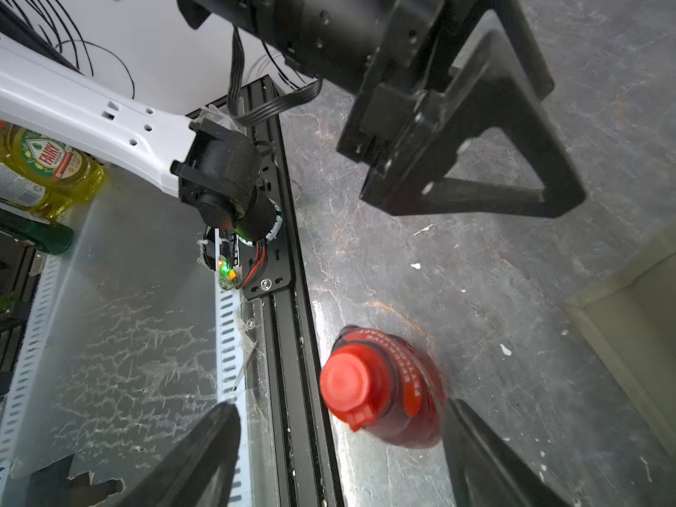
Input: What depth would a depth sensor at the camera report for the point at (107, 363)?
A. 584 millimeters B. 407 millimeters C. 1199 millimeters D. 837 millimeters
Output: B
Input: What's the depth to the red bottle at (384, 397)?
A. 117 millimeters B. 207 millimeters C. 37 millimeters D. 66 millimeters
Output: A
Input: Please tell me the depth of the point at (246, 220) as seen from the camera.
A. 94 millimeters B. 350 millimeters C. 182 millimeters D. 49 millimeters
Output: B
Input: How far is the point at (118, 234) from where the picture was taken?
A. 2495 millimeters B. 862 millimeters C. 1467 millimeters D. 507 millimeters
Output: D
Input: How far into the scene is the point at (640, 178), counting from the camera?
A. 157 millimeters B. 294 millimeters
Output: B
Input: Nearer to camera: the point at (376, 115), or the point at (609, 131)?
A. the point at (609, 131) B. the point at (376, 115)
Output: B
